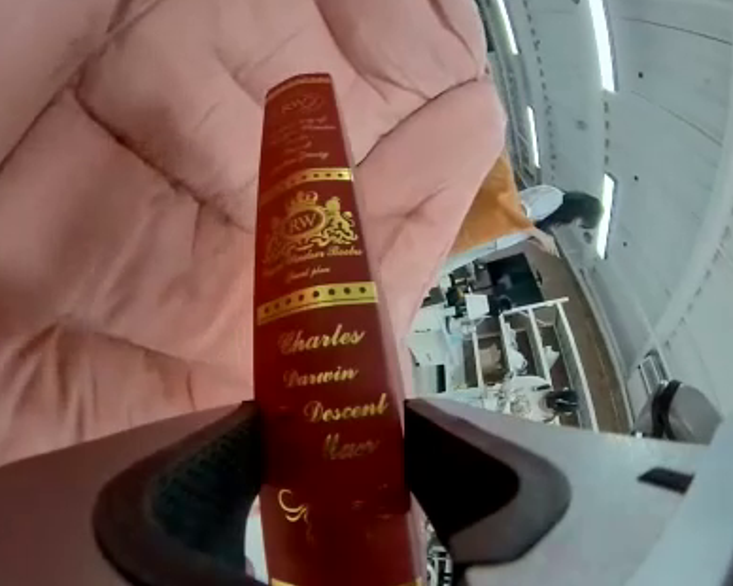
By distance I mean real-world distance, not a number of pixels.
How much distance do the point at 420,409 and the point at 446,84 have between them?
0.48 m

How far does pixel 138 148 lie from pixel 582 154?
16.764 feet

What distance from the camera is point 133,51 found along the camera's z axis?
0.517ft

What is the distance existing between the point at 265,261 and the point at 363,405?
6.1cm

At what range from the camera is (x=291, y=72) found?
0.28m

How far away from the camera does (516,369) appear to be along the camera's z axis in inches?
142.31

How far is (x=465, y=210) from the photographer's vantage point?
0.47 metres

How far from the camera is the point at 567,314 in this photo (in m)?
3.98

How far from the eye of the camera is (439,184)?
0.44 meters

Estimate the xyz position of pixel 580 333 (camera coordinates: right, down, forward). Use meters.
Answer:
(3.168, 0.644, 3.772)

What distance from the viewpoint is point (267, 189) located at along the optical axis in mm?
109

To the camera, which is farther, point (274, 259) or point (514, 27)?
point (514, 27)

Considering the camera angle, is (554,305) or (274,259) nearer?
(274,259)

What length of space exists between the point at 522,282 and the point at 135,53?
16.146 ft

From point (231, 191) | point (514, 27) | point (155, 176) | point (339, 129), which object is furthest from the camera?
point (514, 27)

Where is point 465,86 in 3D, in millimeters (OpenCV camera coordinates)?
(177, -346, 405)

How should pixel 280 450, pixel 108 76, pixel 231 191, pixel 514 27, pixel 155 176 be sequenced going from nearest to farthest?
pixel 280 450
pixel 108 76
pixel 155 176
pixel 231 191
pixel 514 27

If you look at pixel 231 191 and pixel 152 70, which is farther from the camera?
pixel 231 191

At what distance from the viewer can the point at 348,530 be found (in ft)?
0.24

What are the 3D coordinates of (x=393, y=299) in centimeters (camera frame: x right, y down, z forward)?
(3.8, 0.9, 39.7)

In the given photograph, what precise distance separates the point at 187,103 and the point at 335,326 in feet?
0.99

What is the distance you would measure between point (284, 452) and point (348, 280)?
0.197ft

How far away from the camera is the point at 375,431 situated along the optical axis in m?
0.08
